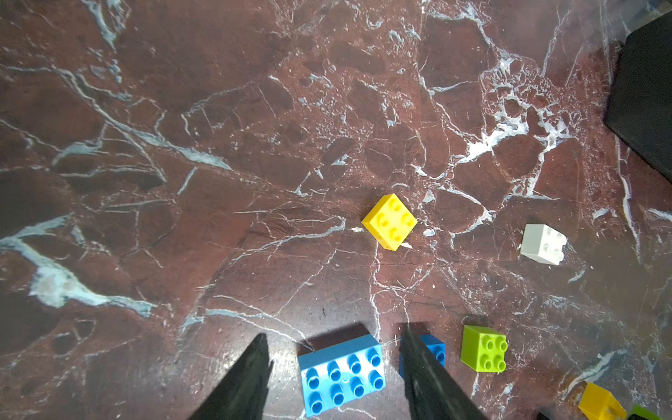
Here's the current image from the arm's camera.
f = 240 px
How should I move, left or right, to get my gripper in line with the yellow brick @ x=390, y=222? Right
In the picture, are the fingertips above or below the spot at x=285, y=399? Above
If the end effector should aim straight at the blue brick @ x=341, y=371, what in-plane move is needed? 0.005 meters to the right and 0.091 meters down
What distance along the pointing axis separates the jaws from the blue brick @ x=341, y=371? About 0.042 meters
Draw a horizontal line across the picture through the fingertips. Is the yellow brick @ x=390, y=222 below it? No
